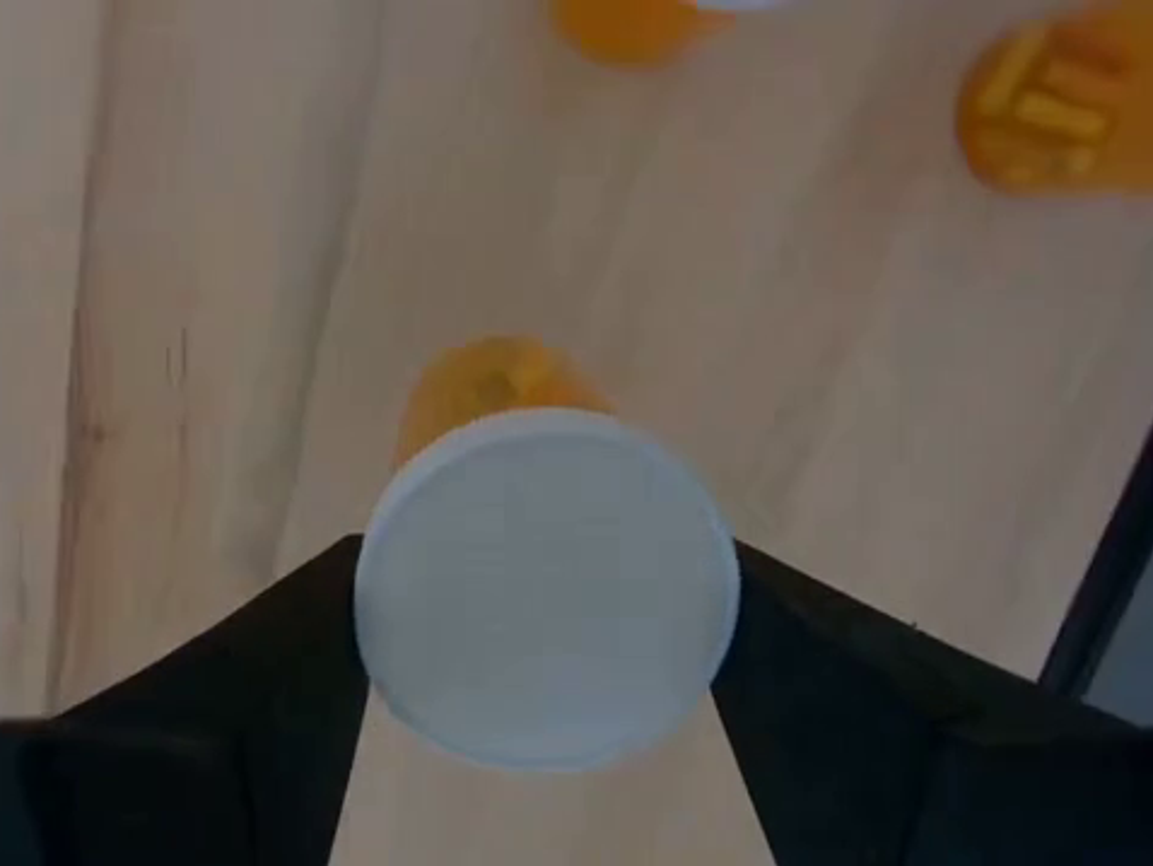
**How wide is the white cap at (548, 582) where the fingers would close on it?**
43mm

**Depth reading at the white cap at (548, 582)?**
87mm

